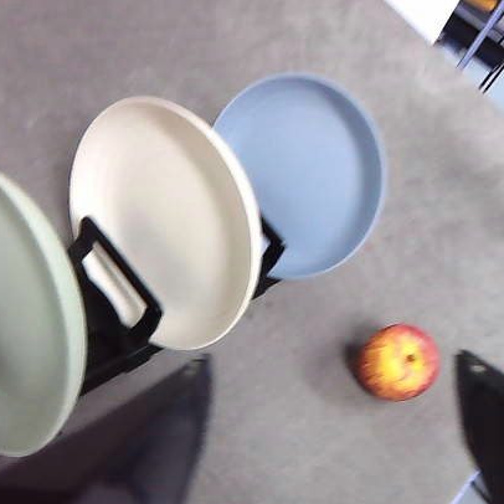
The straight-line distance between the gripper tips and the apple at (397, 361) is 40.0 cm.
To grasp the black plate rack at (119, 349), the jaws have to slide left.
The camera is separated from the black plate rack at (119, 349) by 47.1 cm.
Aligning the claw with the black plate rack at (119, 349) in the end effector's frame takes 17.9 cm to the left and 16.5 cm down.
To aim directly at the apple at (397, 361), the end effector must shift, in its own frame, down.
